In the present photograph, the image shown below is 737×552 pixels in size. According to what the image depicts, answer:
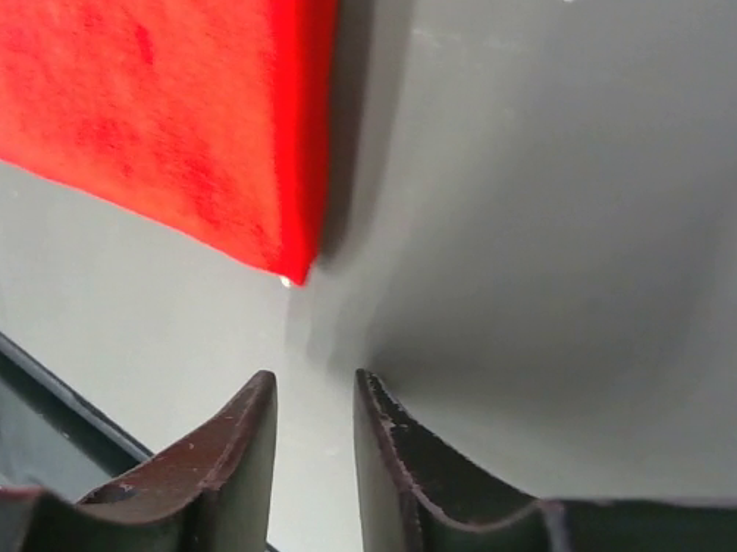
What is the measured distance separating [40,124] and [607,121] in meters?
0.151

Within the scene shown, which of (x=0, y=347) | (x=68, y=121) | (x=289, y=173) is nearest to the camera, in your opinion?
(x=289, y=173)

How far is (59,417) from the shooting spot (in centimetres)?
27.7

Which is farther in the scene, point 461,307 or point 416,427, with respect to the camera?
point 461,307

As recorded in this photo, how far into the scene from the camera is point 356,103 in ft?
0.391

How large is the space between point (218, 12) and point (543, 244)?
7.9 centimetres

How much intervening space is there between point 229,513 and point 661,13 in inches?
3.65

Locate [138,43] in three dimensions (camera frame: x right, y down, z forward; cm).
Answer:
(-5.3, -5.4, 12.9)

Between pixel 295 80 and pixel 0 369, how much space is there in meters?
0.274

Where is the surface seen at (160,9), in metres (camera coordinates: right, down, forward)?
(-0.045, -0.058, 0.122)

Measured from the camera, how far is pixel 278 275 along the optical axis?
152mm

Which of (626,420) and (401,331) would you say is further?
(401,331)

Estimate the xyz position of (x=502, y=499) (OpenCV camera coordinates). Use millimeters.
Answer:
(16, 27, 69)

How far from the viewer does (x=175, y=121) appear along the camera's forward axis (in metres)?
0.133

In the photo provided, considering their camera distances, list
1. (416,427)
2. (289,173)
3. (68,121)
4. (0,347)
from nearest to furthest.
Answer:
(416,427), (289,173), (68,121), (0,347)

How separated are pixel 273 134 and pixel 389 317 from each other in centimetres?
5.0

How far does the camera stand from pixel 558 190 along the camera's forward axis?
0.105m

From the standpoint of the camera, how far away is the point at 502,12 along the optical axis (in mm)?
99

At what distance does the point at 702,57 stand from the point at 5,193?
0.237 metres

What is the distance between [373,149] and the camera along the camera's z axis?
4.78 inches

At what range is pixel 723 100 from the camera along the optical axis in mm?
88

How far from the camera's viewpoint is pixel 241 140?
0.124m

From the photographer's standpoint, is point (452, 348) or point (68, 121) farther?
point (68, 121)
